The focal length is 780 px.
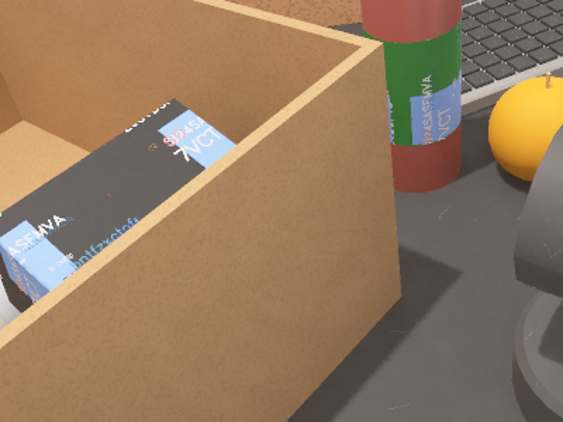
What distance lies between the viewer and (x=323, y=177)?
357mm

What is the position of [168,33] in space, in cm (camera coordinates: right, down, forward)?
(-6.6, -10.3, 45.5)

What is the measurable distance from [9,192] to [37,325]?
1.236 ft

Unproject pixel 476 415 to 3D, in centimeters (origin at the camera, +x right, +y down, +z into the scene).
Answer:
(10.1, 10.6, 39.6)

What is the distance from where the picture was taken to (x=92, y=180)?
38.9 cm

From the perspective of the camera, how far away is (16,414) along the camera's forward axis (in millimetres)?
263

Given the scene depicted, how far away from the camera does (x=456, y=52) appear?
480 millimetres

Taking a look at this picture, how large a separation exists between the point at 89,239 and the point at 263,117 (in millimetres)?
128

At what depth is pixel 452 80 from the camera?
1.600 ft

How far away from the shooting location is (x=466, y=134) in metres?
0.576

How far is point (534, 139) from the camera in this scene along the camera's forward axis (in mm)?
484

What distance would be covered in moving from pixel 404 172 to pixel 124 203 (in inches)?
8.52

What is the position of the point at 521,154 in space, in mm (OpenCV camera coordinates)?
(151, -36, 491)

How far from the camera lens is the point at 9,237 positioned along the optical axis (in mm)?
364

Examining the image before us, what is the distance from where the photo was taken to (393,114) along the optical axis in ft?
1.637
